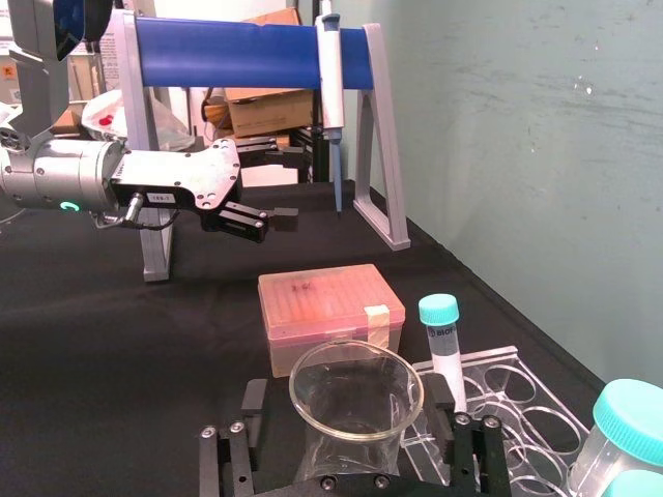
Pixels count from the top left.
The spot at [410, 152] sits 114 cm from the camera.
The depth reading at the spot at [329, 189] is 76 cm.
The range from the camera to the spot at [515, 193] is 77 cm.
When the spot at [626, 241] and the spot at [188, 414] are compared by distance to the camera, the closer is the spot at [188, 414].
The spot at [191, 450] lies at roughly 28 cm from the camera.
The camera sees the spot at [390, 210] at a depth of 54 cm.
